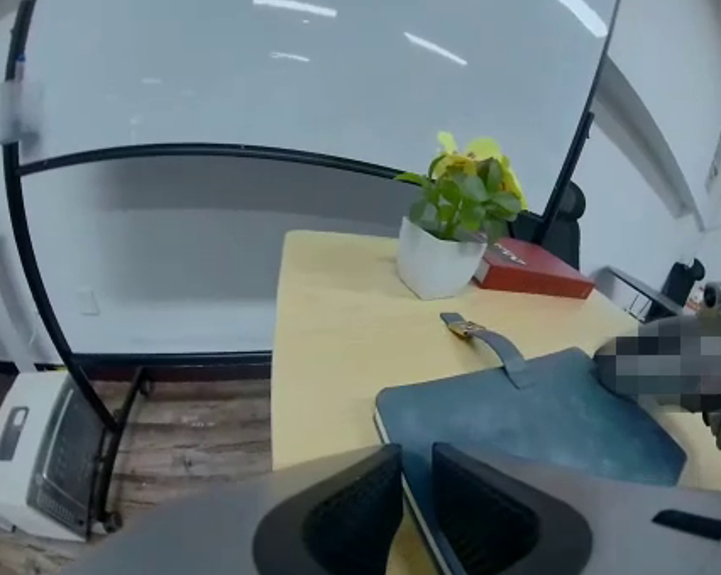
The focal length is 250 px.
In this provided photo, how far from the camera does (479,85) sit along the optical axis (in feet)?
1.297

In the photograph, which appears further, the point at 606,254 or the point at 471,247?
the point at 606,254

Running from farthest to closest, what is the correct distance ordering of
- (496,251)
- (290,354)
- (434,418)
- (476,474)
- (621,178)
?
(621,178) > (496,251) > (290,354) > (434,418) > (476,474)

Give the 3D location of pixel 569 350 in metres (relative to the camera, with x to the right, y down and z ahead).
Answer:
(0.187, 0.055, 0.177)

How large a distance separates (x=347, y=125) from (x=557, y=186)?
544 millimetres

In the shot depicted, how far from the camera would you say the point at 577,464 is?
94mm

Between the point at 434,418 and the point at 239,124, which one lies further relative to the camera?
the point at 239,124

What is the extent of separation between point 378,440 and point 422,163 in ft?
1.575

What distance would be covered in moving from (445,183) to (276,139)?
0.329 metres

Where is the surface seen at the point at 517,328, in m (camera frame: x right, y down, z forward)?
(0.161, 0.041, 0.229)

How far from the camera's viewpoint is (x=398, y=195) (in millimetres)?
779

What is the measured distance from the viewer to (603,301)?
351 millimetres

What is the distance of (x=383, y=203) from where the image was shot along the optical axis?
0.784 meters

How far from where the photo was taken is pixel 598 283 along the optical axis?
122.2 cm

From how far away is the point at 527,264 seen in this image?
317mm

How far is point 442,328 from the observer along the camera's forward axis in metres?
0.212

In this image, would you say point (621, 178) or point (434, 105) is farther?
point (621, 178)

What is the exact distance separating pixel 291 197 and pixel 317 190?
7.3 cm

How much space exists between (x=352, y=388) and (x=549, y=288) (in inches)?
13.16

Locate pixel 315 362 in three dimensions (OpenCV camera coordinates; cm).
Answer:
(-3.0, 4.8, 16.5)

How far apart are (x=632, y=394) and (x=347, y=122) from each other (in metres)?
0.524

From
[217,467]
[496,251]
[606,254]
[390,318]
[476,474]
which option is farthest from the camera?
[606,254]

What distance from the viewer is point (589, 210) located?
93.0 cm
